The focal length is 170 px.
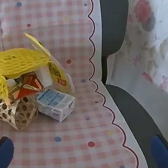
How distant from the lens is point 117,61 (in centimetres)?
91.2

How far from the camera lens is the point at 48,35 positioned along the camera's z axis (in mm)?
480

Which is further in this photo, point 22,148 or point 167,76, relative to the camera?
point 167,76

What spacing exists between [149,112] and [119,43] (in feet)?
1.228

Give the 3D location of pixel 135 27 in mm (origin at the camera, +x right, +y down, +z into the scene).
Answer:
(237, -263, 732)

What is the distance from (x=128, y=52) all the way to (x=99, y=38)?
0.342 metres

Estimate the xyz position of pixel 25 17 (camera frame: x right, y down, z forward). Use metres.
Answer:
(-0.165, -0.190, 0.440)

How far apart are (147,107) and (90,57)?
38.5 cm

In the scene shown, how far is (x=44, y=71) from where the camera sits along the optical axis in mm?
397

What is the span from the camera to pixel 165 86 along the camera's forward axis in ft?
2.042

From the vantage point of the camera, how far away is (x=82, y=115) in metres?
0.426

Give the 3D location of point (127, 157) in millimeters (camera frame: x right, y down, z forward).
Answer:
(91, 152, 323)

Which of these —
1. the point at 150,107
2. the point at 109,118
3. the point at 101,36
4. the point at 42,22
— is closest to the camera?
the point at 109,118

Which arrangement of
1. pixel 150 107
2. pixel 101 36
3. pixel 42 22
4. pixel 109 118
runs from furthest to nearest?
pixel 150 107 > pixel 101 36 > pixel 42 22 > pixel 109 118

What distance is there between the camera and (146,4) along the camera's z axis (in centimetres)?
63.4

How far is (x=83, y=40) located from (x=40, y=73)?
0.190 meters

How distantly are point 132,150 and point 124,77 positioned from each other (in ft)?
1.916

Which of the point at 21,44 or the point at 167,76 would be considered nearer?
the point at 21,44

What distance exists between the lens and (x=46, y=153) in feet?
1.037

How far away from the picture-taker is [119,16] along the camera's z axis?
503 millimetres

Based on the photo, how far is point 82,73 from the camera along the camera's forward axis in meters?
0.564

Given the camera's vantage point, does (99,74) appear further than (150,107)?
No

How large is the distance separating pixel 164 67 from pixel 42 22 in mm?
475
